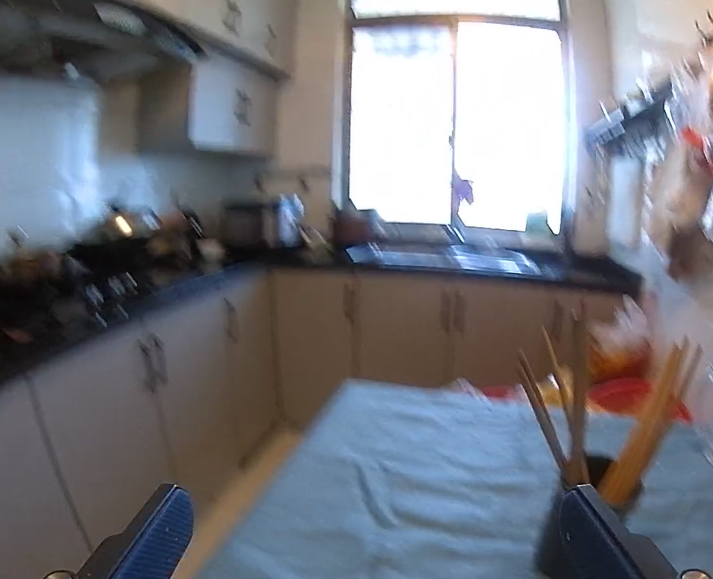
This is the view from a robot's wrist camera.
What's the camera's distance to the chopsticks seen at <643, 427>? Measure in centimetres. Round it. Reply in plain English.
From the lens, the chopsticks seen at <643, 427> is about 31 cm away.

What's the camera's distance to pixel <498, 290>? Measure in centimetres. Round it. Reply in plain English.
From the lens, pixel <498, 290> is about 151 cm away.

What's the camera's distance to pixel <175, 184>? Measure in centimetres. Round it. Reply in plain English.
From the lens, pixel <175, 184> is about 187 cm away.

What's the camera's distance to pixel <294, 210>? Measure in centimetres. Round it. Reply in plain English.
From the lens, pixel <294, 210> is about 182 cm away.

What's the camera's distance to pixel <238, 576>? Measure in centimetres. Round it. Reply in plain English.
From the lens, pixel <238, 576> is about 31 cm away.

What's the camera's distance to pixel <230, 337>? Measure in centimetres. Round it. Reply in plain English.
From the lens, pixel <230, 337> is about 146 cm away.

